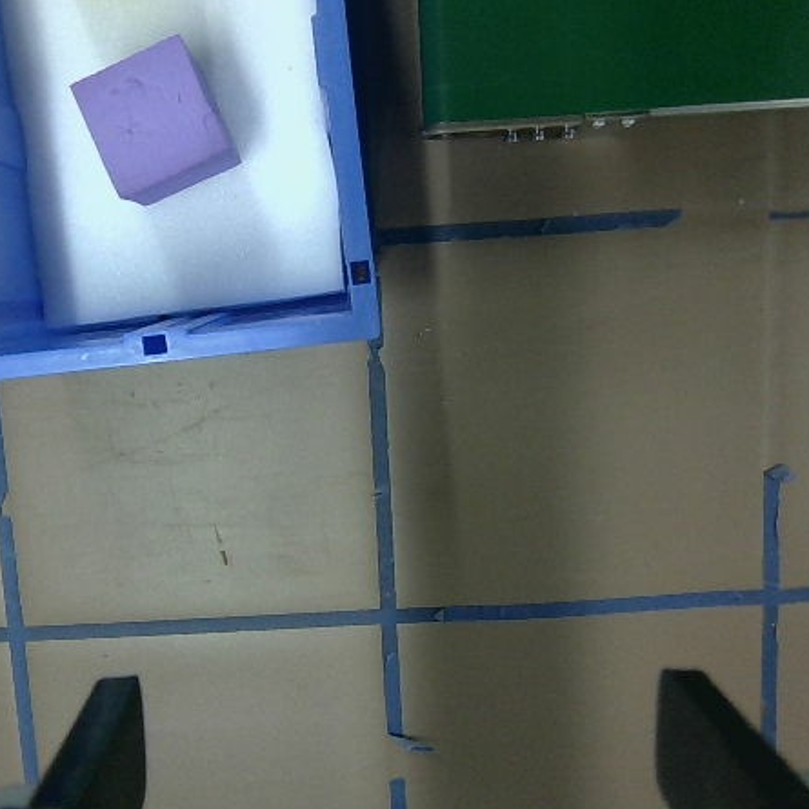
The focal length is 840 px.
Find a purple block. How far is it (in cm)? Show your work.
Position in the image: (160, 135)
Edge pixels: (99, 151), (209, 98)
Size in the image = sqrt((209 - 99)**2 + (151 - 98)**2) = 122 px
True size ~ 6.0 cm
Depth = focal length * true size / size in the image = 840 * 6.0 / 122 = 41.3 cm
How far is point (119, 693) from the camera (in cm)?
13.2
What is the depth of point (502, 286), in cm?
50.5
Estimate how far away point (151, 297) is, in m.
0.48
